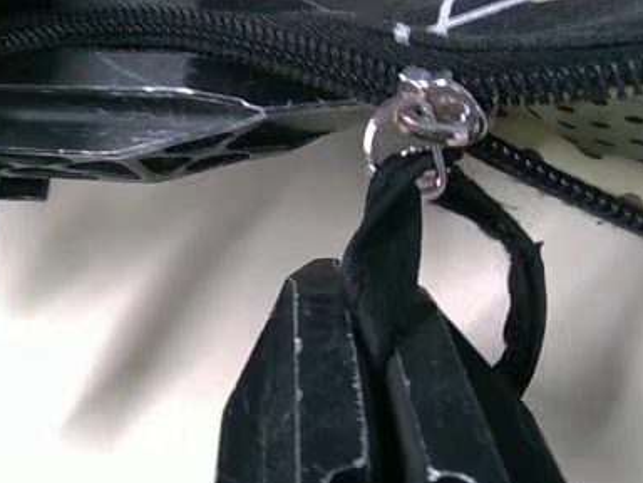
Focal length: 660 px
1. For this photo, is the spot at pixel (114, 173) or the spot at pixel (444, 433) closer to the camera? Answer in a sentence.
The nearer one is the spot at pixel (444, 433).
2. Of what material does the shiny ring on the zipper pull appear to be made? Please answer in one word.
Metal
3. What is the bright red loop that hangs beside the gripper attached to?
The loop is black; it hangs from the zipper pull.
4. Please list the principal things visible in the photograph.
A zipper, a metal pull, a fabric loop, gripper fingers and a pale surface
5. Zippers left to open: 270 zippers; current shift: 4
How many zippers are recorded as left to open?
270 zippers
